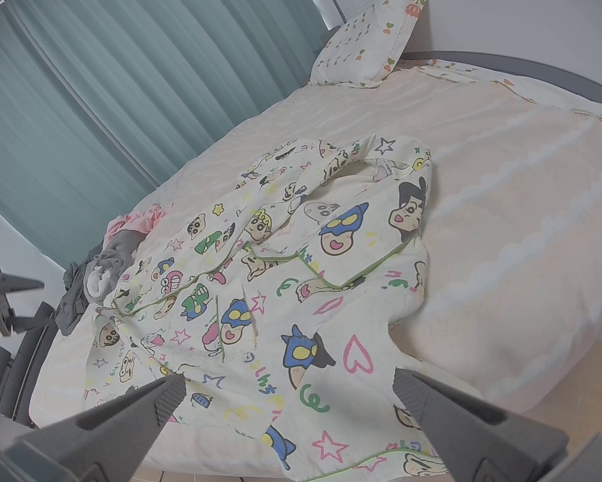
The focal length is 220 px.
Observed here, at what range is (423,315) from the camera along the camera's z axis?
0.129m

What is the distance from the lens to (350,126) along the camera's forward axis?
40.1cm

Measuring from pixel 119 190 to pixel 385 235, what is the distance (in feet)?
6.480

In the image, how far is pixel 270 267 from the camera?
213 mm

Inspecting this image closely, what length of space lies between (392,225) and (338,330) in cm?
8.8

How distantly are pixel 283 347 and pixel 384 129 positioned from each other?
13.66 inches

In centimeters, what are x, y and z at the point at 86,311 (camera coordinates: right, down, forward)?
(-71.2, 21.7, 51.1)

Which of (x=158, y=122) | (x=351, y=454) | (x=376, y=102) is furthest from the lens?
(x=158, y=122)

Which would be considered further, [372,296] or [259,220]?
[259,220]

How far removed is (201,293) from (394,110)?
0.458m

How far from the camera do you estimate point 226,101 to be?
4.255 ft

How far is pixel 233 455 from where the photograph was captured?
121 millimetres

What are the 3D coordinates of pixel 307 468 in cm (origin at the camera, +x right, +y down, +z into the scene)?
(0.8, 14.7, 10.0)

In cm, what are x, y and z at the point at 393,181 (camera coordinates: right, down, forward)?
(8.9, -5.8, 20.3)

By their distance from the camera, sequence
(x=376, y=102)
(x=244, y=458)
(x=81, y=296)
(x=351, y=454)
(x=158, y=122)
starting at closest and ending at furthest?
(x=351, y=454), (x=244, y=458), (x=376, y=102), (x=81, y=296), (x=158, y=122)

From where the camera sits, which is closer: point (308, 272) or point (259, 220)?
point (308, 272)

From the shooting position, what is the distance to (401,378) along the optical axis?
82 mm

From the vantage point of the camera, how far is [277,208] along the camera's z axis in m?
0.288

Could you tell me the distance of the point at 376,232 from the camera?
6.34 inches

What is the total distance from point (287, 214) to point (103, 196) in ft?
6.448

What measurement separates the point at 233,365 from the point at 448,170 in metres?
0.277

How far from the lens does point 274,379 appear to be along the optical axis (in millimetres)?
138
